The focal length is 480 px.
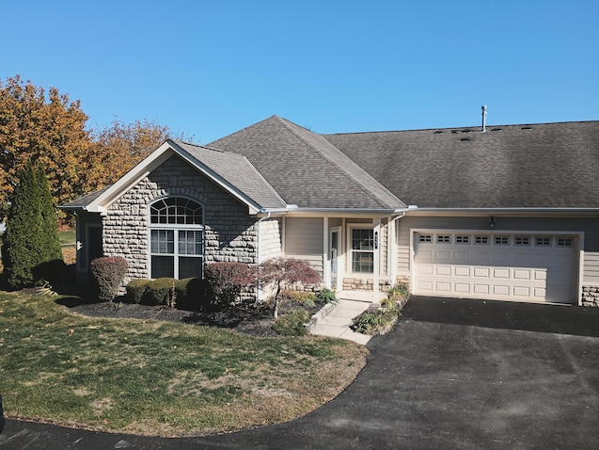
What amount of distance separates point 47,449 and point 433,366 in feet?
22.1

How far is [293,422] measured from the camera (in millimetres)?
7078

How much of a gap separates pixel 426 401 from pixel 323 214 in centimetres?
753

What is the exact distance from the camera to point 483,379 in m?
8.79

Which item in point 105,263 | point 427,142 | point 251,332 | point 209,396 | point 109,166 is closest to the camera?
point 209,396

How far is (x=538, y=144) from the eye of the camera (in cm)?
1873

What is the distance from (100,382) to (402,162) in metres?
14.4

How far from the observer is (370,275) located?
1633 centimetres

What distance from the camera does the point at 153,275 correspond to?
14473mm

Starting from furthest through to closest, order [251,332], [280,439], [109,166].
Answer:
1. [109,166]
2. [251,332]
3. [280,439]

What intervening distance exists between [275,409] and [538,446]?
3656 mm

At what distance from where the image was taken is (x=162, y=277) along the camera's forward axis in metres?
14.4

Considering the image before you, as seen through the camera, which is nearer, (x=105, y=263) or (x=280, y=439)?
(x=280, y=439)

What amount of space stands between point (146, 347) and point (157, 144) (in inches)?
1667

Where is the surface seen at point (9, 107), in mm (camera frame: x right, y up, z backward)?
(-16264, 6576, -27235)

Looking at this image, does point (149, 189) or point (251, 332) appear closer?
point (251, 332)

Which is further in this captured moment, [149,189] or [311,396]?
[149,189]

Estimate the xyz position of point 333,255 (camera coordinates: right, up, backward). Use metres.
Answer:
(1.10, -0.99, -15.70)

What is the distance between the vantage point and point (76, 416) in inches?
280

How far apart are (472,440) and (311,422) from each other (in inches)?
87.4

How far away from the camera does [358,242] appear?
54.3ft

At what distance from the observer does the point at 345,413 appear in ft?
24.1

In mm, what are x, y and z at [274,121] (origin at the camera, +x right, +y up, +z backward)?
(-1062, 4310, -20282)
